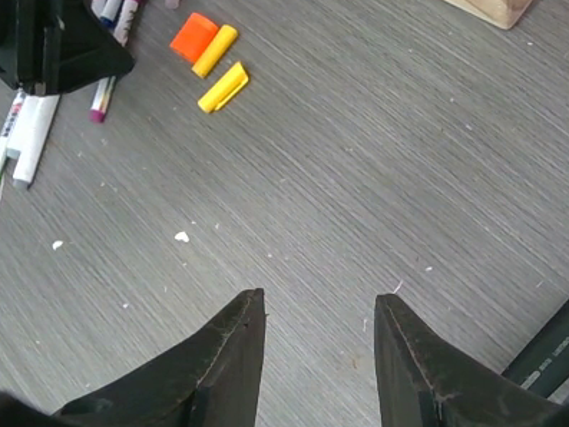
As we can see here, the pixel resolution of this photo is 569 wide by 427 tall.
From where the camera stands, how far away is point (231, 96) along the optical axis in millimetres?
405

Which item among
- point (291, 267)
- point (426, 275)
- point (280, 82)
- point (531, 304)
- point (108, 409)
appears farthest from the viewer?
point (280, 82)

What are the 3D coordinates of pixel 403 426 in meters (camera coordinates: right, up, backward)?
(0.020, -0.035, -0.090)

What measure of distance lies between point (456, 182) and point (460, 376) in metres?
0.267

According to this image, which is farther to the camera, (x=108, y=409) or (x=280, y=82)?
(x=280, y=82)

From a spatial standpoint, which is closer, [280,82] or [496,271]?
[496,271]

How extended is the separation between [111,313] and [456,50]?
294mm

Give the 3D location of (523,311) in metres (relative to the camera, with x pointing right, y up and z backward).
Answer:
(0.135, -0.055, -0.306)

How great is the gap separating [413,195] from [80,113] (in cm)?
27.1

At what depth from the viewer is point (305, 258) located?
361 millimetres

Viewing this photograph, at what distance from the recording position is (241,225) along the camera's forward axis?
382 mm

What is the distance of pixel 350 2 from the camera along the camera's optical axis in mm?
392

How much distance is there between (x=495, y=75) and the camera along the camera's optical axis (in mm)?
343

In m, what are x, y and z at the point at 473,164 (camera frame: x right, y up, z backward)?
(0.115, 0.030, -0.336)

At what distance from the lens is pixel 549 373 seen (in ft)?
0.928

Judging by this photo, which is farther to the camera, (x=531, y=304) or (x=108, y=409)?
(x=531, y=304)

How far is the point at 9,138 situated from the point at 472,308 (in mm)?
374

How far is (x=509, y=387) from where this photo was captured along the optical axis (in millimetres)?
80

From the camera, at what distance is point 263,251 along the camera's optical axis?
372mm

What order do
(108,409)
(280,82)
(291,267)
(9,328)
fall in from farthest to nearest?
(9,328) → (280,82) → (291,267) → (108,409)

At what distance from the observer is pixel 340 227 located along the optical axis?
357mm

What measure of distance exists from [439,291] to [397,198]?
6.3 centimetres

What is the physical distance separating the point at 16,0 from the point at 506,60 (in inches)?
11.44
